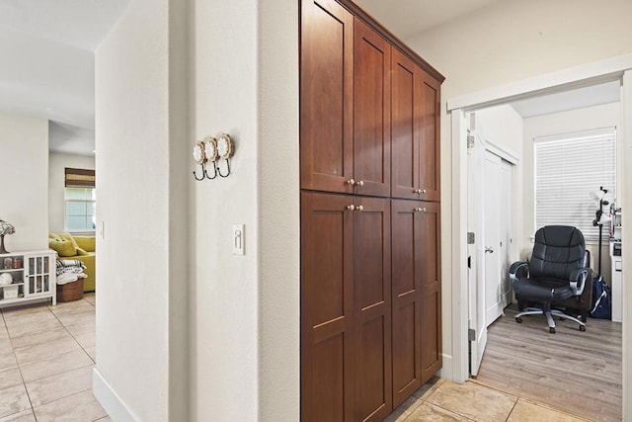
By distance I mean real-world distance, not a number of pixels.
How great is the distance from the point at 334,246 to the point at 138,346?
46.9 inches

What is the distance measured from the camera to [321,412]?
152 cm

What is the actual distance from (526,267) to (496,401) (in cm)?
257

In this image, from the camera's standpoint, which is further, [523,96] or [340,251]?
[523,96]

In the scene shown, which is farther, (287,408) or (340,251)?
(340,251)

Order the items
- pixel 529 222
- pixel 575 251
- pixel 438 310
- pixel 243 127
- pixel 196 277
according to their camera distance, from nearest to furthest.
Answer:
pixel 243 127, pixel 196 277, pixel 438 310, pixel 575 251, pixel 529 222

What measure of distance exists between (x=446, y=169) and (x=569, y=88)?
0.88 metres

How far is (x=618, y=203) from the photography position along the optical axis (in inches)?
164

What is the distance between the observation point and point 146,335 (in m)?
1.75

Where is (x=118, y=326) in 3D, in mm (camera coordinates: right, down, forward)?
(-1201, 701, 2070)

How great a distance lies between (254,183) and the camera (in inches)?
49.0

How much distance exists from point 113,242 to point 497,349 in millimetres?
3339

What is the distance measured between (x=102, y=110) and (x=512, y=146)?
456 centimetres

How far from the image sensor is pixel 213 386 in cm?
146

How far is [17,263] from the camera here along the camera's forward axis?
4496 mm

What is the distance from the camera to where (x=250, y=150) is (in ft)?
4.15

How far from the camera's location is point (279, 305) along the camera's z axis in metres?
1.30

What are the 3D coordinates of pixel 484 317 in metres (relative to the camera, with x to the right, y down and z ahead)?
(1.62, 1.03, 3.28)

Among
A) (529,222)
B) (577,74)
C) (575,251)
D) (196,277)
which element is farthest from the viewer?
(529,222)

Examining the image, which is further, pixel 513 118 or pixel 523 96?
pixel 513 118

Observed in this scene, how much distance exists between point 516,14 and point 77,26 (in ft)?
9.29

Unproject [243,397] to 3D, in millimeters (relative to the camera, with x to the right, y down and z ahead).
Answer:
(-274, 705, 1288)

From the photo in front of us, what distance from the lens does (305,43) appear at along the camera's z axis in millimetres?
1450
